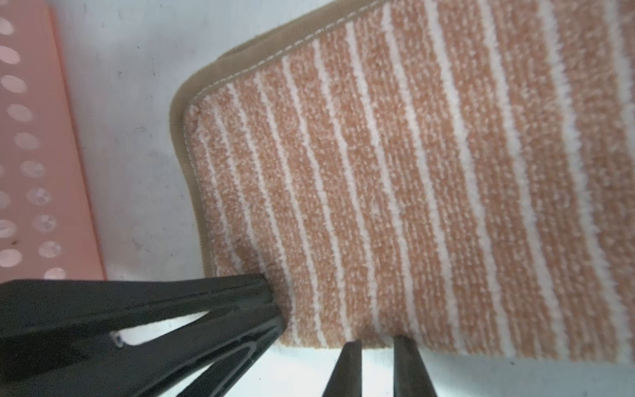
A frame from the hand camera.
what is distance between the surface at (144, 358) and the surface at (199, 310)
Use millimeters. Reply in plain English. Approximately 23 mm.
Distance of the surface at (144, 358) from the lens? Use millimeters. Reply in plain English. Estimated at 89 mm.
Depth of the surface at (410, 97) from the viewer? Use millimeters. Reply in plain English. 85 mm from the camera.
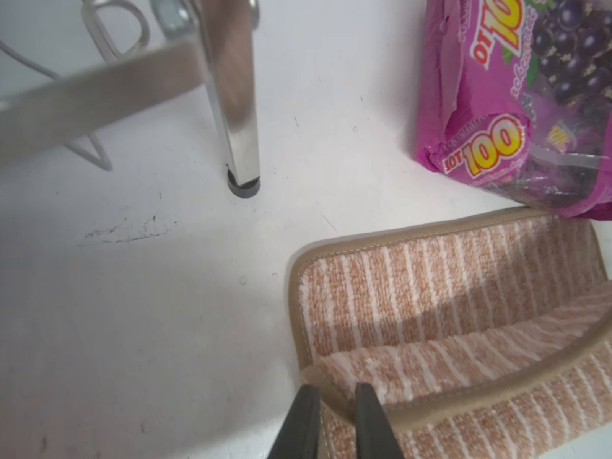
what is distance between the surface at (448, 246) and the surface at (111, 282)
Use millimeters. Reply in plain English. Approximately 192 mm.
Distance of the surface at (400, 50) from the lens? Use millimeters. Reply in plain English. Estimated at 192 mm.
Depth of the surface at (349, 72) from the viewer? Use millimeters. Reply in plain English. 177 mm from the camera.
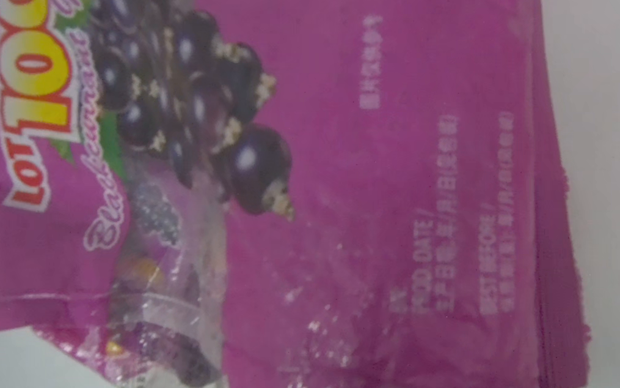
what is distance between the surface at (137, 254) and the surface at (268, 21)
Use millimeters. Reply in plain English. Approximately 73 mm.
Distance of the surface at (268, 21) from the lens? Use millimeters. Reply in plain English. Estimated at 81 mm.
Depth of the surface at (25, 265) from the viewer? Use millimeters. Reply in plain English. 139 mm from the camera.
